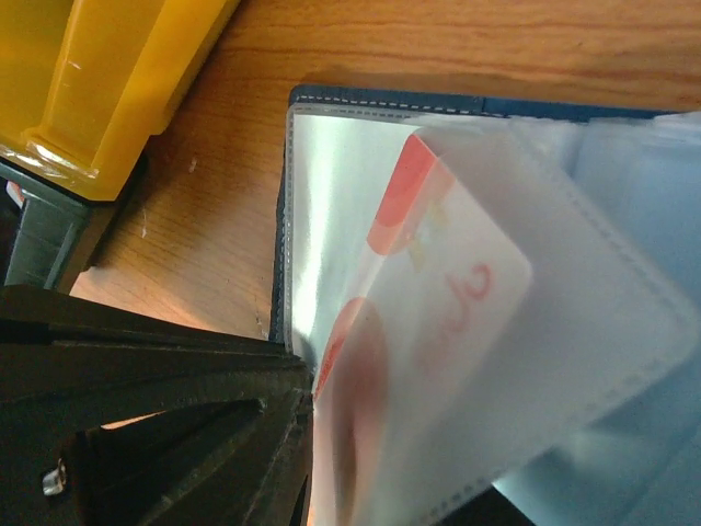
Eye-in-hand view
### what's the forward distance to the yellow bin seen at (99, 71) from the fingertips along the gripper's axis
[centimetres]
5.4 centimetres

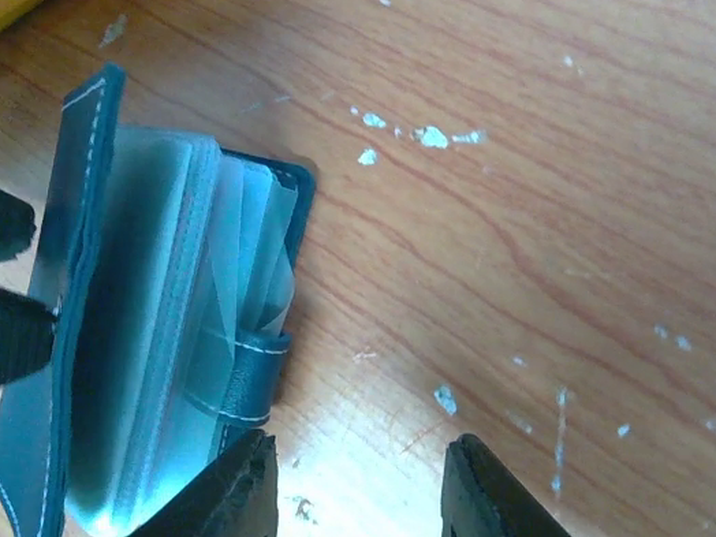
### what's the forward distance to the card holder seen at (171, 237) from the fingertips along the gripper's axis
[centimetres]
3.3 centimetres

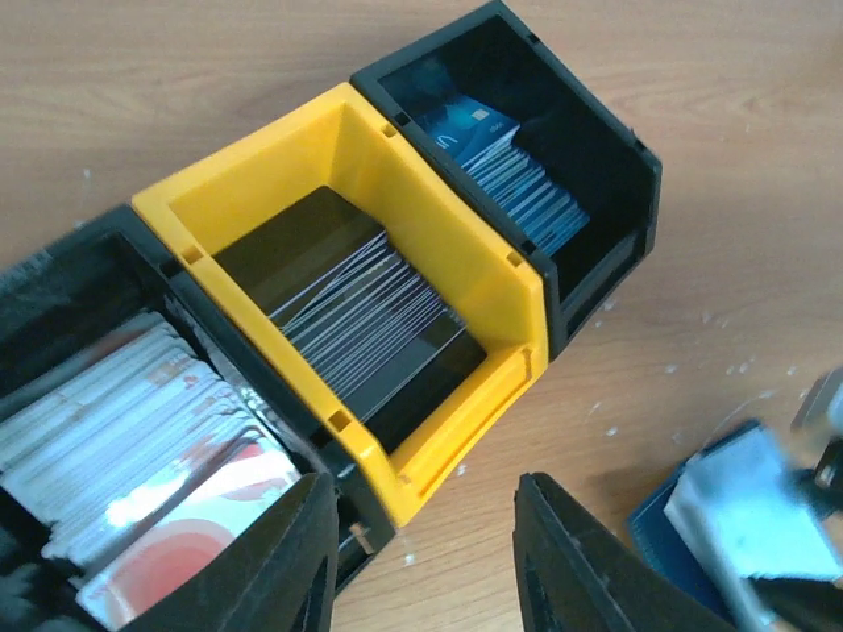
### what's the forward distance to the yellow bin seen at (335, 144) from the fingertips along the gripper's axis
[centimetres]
22.1 centimetres

